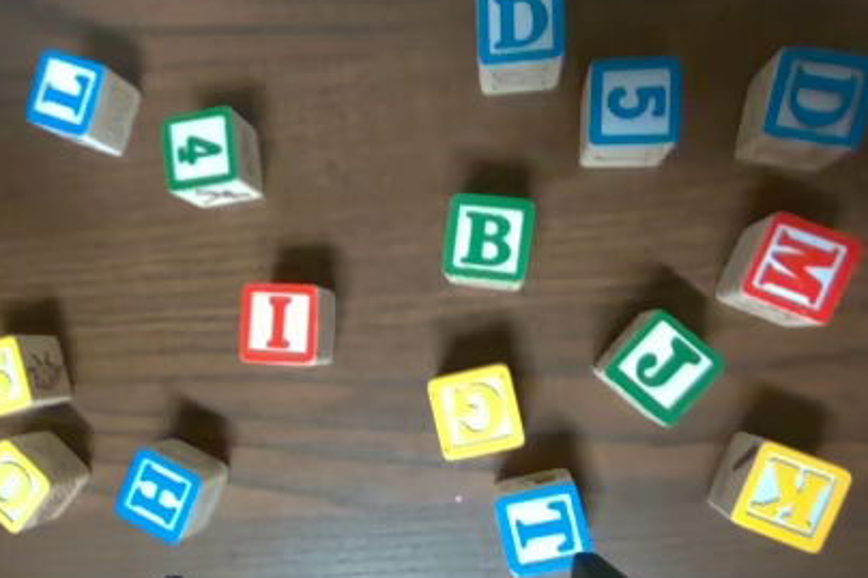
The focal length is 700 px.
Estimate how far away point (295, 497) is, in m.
0.300
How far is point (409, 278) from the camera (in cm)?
28.8
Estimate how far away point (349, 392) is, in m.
0.294
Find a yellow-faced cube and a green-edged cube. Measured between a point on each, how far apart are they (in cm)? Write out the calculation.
Yellow-faced cube: at (478, 415), depth ~ 25.5 cm
Green-edged cube: at (658, 364), depth ~ 24.2 cm
Gap across the image ~ 6.4 cm
Depth gap = 25.5 - 24.2 = 1.3 cm
Straight-line distance = sqrt(gap across the image**2 + depth gap**2) = sqrt(6.4**2 + 1.3**2) = 6.5 cm
